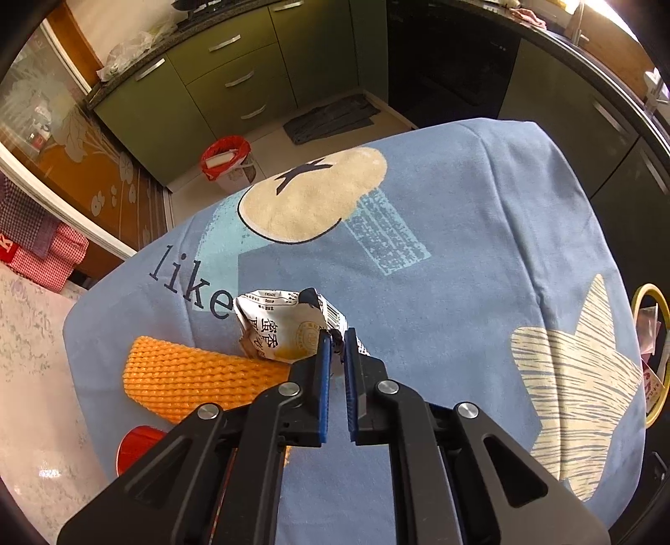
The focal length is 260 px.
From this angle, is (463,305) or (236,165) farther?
(236,165)

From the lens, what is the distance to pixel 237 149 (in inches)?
39.81

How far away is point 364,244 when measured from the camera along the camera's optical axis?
17.8 centimetres

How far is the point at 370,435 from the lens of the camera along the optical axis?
0.06 m

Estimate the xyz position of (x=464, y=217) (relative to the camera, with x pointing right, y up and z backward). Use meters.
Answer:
(0.101, 0.046, -0.175)

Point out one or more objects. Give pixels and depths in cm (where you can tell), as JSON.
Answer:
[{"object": "orange foam net", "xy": [188, 377]}, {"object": "blue tablecloth", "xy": [460, 251], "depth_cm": 17.2}, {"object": "crumpled white snack wrapper", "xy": [284, 325], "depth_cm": 13.4}, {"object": "small red-lined bin", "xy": [226, 159], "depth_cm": 97.4}]

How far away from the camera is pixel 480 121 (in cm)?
19.5

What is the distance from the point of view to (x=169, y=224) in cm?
109.7

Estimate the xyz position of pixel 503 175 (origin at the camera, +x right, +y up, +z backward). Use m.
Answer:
(0.148, 0.088, -0.175)

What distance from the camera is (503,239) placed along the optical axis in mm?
169

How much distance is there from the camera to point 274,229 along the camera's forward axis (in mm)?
178

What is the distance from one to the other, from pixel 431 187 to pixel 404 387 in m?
0.16

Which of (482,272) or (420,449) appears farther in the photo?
(482,272)

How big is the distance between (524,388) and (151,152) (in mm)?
1473

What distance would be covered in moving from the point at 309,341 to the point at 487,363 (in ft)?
0.40

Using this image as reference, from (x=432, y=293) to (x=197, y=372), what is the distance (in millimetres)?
165

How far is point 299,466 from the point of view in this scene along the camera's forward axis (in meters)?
0.14

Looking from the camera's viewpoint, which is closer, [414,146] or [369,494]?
[369,494]
